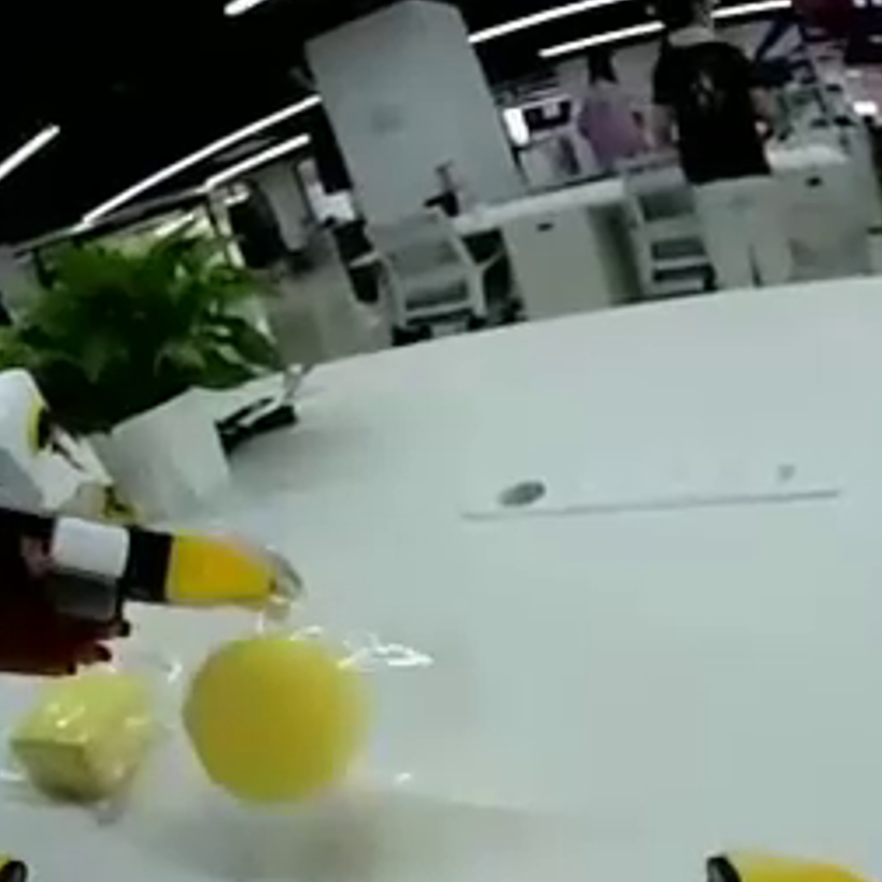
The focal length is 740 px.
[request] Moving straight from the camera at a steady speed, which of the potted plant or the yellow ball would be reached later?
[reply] the potted plant
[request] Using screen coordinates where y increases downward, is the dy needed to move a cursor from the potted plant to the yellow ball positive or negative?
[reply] positive
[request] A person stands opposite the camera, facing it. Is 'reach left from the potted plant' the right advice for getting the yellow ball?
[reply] yes
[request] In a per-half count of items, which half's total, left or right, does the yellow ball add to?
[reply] left
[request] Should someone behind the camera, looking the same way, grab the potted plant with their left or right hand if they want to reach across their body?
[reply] right
